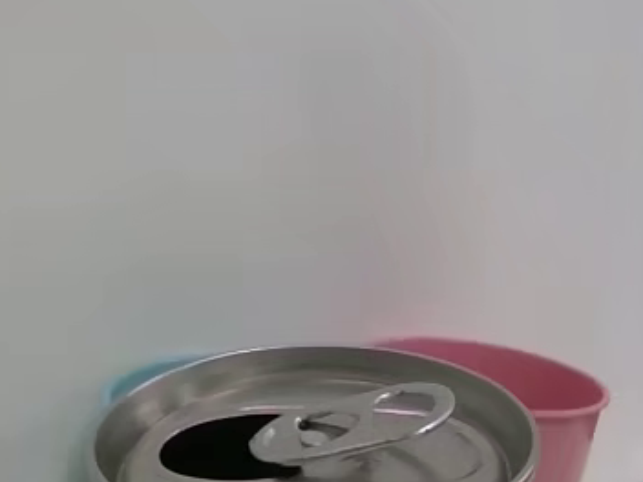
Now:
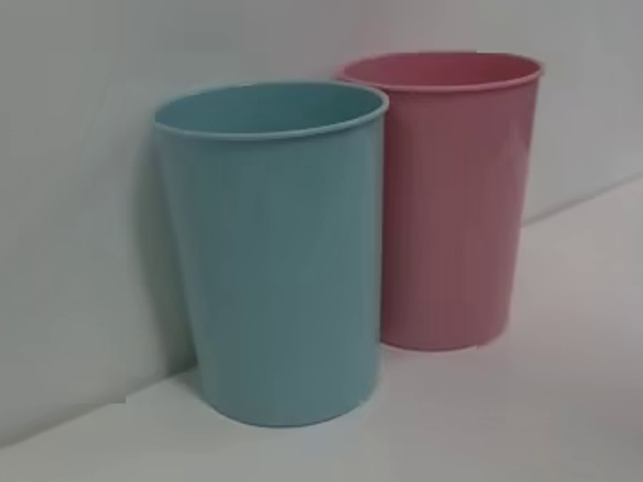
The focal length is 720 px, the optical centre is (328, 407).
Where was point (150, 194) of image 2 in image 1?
[93, 475]
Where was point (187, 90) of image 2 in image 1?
[167, 357]
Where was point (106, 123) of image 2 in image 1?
[51, 387]
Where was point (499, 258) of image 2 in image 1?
out of view
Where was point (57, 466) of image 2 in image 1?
out of view
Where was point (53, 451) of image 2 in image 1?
out of view
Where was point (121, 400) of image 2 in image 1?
out of view
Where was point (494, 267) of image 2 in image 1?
out of view
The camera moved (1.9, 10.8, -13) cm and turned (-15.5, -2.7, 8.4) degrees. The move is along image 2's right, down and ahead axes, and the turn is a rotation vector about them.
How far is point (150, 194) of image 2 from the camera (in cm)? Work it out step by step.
Same point in image 1: (93, 475)
Lens distortion: small
Without the rotation = (93, 475) rotated by (15.5, 2.7, -8.4) degrees = (127, 311)
Shift in y = 311 − 194 = 117 px
Pixels from centre = 311 − 407 = -96 px
Depth = (focal length × move down − pixels from centre × move ahead) / shift = (720 × 10.8 − (-96) × (-13)) / 117 = (7776 − 1248) / 117 = 6528 / 117 = 55.8 cm
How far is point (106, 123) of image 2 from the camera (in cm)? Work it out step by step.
Same point in image 1: (51, 387)
Lens distortion: small
Without the rotation = (51, 387) rotated by (15.5, 2.7, -8.4) degrees = (65, 229)
Shift in y = 229 − 123 = 106 px
Pixels from centre = 229 − 407 = -178 px
Depth = (focal length × move down − pixels from centre × move ahead) / shift = (720 × 10.8 − (-178) × (-13)) / 106 = (7776 − 2314) / 106 = 5462 / 106 = 51.5 cm
